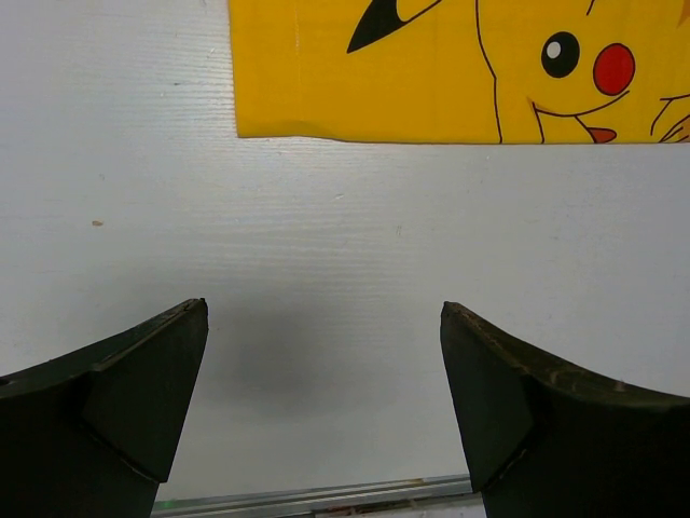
1. If you want to line up with the metal rail at <313, 500>, is it a left or a right move?
left
